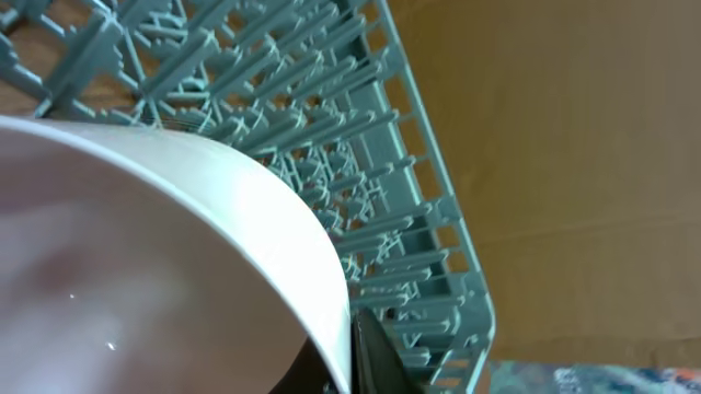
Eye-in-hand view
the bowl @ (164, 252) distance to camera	4 in
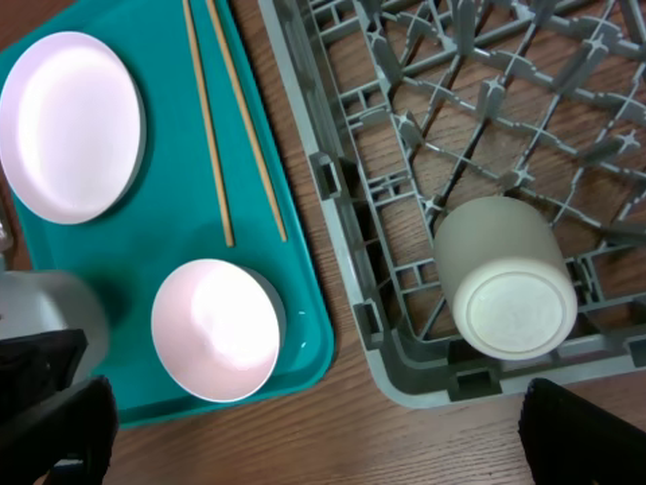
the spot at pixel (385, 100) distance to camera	13 in
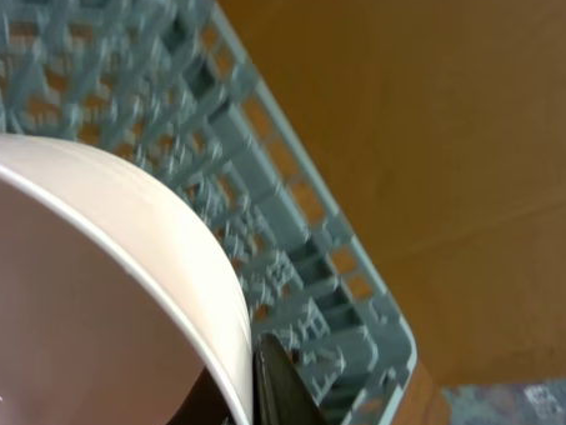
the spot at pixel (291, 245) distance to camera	17 in
